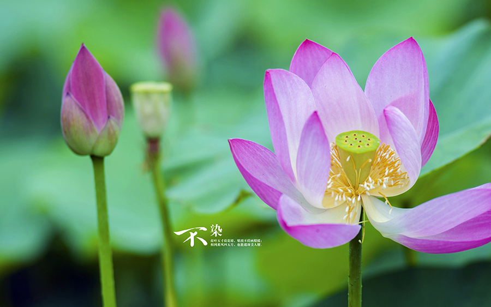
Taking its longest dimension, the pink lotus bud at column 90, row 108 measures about 7.9 centimetres.
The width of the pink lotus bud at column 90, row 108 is 4.5 centimetres.
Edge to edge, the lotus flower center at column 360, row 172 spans 5.8 centimetres.
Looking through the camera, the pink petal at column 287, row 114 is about 44.7 centimetres away.
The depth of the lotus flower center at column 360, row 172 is 47.0 centimetres.
